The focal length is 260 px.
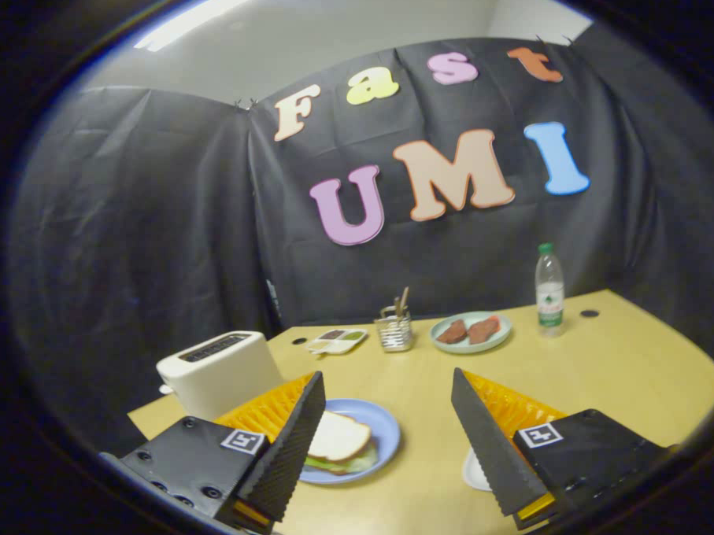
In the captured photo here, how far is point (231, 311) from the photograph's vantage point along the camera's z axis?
0.92 m

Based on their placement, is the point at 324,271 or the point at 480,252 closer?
the point at 480,252

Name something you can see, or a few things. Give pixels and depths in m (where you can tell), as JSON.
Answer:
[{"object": "sandwich", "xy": [341, 443], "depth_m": 0.260}, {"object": "white toaster", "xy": [219, 372], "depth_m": 0.349}, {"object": "yellow-wood table", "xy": [612, 360]}, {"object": "blue plate", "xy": [384, 430], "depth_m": 0.297}]

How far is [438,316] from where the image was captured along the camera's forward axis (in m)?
0.89

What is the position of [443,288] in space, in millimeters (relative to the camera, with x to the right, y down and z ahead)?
(311, 86, 893)

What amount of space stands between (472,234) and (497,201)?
16.5 cm

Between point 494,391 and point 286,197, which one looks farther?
point 286,197

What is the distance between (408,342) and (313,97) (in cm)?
126.7

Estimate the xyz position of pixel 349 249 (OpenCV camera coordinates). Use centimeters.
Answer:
(-3.2, -8.1, 102.6)

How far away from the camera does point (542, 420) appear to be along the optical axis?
0.07 meters

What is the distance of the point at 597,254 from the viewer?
579 millimetres

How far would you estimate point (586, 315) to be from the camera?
0.47 m

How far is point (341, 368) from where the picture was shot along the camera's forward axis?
1.903ft

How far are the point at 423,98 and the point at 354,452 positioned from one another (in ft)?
3.92

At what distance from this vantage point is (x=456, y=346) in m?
0.51

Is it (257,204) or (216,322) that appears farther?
(257,204)

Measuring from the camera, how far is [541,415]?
0.227ft

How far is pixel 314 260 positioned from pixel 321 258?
1.40 inches
